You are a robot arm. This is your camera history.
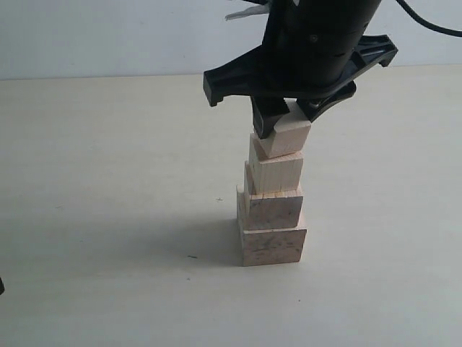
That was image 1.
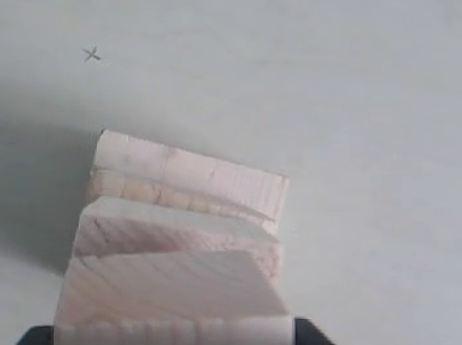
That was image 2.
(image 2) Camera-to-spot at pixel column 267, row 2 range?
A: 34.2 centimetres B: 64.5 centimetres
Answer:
A
